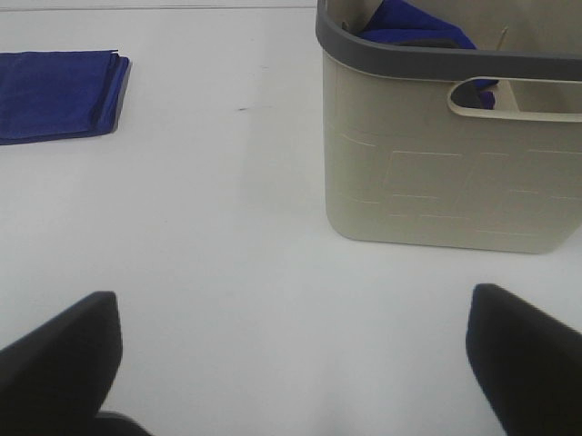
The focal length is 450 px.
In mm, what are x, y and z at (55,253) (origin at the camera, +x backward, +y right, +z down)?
(-422, -217, 47)

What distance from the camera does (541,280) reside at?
40.4 cm

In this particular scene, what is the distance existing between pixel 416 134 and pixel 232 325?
0.211 m

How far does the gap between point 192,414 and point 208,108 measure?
0.346 metres

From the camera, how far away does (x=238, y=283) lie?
1.317 ft

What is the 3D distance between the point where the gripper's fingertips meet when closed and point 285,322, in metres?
0.267

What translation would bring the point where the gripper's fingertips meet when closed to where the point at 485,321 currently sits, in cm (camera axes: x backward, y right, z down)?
(0.9, 4.7, -0.2)

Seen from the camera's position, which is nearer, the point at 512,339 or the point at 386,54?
the point at 512,339

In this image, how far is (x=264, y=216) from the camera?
449mm

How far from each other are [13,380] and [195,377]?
0.295 meters

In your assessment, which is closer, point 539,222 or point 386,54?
point 386,54

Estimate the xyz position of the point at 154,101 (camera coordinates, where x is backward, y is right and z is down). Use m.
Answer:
(-0.560, -0.168, -0.124)

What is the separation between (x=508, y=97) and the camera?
54.8cm

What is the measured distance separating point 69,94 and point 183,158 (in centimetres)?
17.1

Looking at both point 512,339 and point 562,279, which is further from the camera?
point 562,279

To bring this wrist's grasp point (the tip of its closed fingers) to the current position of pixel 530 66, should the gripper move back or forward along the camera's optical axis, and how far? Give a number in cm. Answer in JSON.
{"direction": "forward", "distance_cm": 12.8}

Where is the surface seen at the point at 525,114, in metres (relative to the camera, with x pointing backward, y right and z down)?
(-0.274, 0.140, -0.052)

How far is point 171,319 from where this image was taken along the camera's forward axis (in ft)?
1.249

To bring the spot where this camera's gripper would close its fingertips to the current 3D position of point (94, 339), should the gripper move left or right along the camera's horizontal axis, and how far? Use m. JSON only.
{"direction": "left", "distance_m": 0.045}

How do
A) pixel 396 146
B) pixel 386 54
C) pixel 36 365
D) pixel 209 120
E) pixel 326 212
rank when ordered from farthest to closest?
pixel 209 120, pixel 326 212, pixel 396 146, pixel 386 54, pixel 36 365

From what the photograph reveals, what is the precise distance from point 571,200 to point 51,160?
49.3cm

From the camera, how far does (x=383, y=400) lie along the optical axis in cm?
34.0

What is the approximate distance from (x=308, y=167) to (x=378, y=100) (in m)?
0.219

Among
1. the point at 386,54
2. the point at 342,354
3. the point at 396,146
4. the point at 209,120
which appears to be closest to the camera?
the point at 386,54

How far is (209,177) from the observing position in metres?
0.481

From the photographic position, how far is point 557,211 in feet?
1.154

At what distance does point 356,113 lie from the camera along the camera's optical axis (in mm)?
288
